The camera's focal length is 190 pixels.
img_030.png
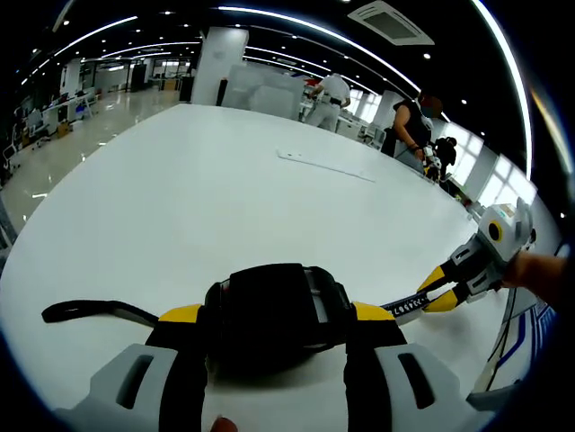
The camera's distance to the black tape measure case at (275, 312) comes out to 7 cm.
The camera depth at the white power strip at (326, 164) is 50 cm.
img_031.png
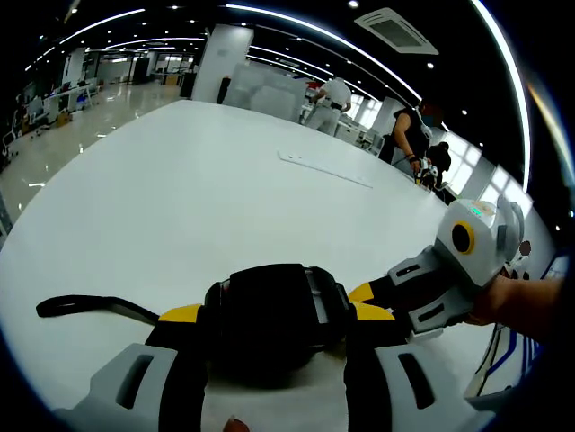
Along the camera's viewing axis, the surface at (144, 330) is 10 cm out.
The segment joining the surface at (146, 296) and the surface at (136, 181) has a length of 18 cm.
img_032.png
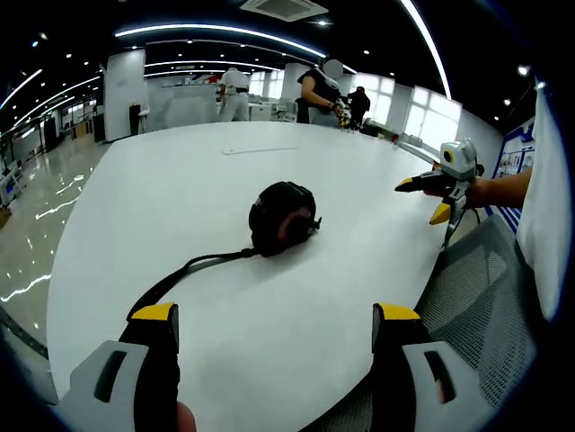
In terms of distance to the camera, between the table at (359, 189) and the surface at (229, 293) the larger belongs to the table at (359, 189).
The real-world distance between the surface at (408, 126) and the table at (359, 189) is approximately 574 cm.
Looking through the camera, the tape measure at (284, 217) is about 21 cm away.
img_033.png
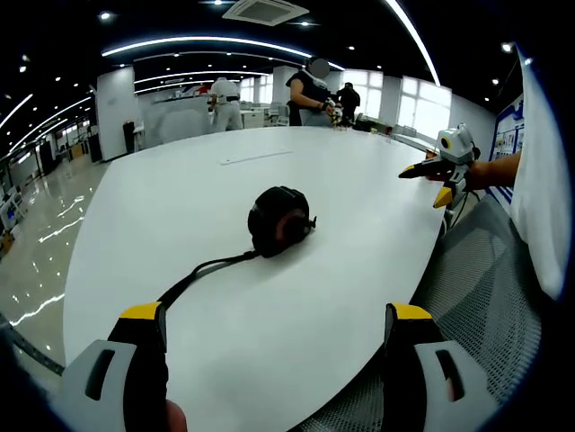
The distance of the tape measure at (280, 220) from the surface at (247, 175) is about 31 cm.
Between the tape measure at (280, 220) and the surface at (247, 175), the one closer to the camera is the tape measure at (280, 220).
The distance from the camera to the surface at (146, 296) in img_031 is 12 cm.
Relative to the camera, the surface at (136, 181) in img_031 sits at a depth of 21 cm.
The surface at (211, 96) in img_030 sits 346 cm from the camera.
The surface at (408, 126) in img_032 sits 419 cm from the camera.
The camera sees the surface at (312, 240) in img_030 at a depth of 24 cm.
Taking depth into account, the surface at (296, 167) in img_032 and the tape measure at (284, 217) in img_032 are 35 cm apart.
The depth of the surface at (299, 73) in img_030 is 526 cm.
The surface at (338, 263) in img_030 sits 22 cm from the camera.
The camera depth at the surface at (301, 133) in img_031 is 79 cm.
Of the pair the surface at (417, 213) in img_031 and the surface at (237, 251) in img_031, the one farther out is the surface at (417, 213) in img_031.
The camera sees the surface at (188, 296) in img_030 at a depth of 14 cm.
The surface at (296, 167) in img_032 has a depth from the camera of 52 cm.
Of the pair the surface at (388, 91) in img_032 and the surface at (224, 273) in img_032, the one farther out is the surface at (388, 91) in img_032.
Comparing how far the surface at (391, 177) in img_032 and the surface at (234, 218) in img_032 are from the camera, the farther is the surface at (391, 177) in img_032.
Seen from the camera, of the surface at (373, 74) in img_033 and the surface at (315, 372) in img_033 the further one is the surface at (373, 74) in img_033.
